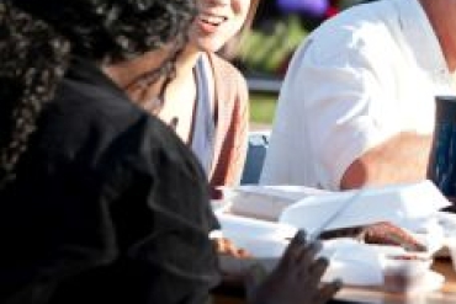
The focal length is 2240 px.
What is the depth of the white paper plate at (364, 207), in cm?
387.5
